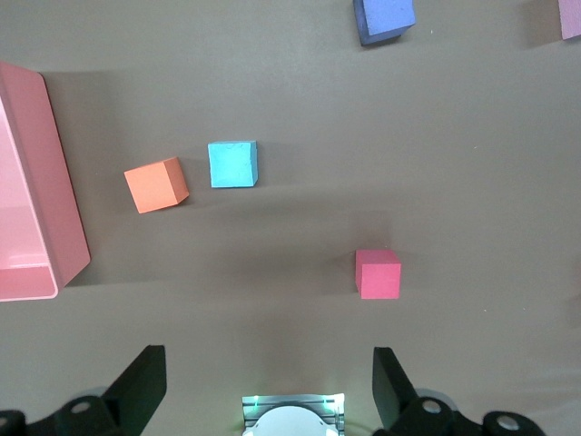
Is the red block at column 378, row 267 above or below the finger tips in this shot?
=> above
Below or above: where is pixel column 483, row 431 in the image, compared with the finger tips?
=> below
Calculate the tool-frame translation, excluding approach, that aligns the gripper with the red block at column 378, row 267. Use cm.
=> right 13.7, down 3.9
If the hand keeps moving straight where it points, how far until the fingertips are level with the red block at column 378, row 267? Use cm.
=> 36.5
